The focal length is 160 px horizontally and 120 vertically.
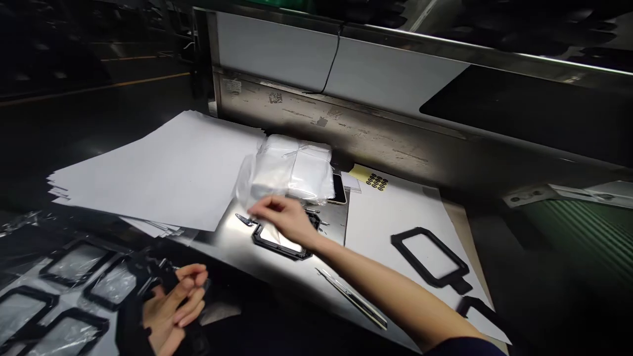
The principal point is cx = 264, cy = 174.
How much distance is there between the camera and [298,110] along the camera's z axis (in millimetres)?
525

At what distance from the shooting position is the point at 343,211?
17.59 inches

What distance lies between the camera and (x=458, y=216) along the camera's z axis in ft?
1.689

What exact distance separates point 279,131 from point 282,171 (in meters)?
0.292

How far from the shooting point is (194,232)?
0.351 m

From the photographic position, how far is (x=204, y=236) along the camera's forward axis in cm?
35.6

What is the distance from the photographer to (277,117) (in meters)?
0.580

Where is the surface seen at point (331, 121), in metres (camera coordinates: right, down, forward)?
(0.219, -0.231, 0.512)

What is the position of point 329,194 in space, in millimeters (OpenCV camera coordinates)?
(176, 70, 423)

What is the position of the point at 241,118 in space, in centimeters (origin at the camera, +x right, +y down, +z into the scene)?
(-9.6, -30.8, 64.0)

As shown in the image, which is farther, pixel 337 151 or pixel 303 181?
pixel 337 151

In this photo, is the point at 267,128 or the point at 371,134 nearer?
the point at 371,134

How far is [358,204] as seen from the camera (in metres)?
0.479

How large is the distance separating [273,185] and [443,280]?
47.8 centimetres

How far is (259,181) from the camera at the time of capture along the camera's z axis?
0.407 meters

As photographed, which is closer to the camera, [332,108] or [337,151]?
[332,108]

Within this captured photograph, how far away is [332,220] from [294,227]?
283mm

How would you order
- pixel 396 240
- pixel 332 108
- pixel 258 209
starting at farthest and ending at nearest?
pixel 332 108, pixel 396 240, pixel 258 209

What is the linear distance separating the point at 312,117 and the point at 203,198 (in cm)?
47.6

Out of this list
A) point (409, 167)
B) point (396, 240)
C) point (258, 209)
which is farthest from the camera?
point (409, 167)

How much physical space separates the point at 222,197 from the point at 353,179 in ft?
1.500

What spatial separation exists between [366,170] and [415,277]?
0.413m

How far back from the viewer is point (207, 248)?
1.116ft
